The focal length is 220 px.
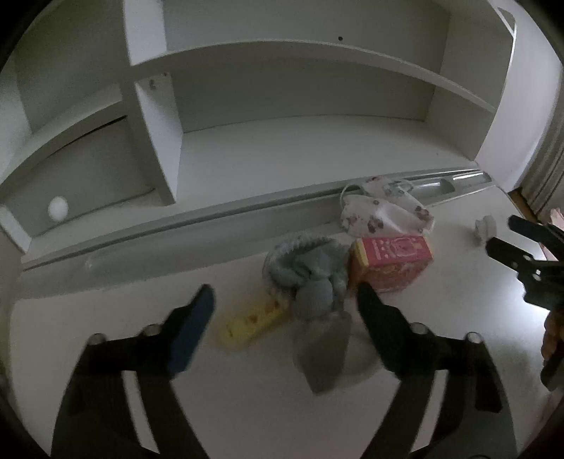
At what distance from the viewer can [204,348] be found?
125mm

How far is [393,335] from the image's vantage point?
68 mm

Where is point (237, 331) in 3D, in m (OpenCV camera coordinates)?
(-0.029, 0.065, 0.131)

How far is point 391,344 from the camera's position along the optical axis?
65 millimetres

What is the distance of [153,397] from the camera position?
0.128ft

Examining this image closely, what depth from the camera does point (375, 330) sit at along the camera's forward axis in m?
0.080

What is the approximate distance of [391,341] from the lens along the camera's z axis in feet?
0.219

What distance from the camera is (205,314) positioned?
9.5 cm

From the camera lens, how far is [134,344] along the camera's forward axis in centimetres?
6.0

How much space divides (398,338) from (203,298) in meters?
0.087

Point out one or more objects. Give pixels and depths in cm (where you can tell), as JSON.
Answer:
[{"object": "white desk", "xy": [247, 406]}, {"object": "patterned face mask", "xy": [384, 212]}, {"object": "pink carton", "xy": [391, 263]}, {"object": "grey-blue knitted cloth", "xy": [310, 282]}, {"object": "grey scrap", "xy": [324, 353]}, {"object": "yellow wrapper", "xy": [252, 323], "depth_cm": 13.5}]

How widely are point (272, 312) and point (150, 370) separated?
3.80 inches

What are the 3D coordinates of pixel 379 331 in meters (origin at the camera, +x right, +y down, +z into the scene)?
(0.041, 0.041, 0.077)

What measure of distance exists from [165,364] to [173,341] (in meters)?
0.011
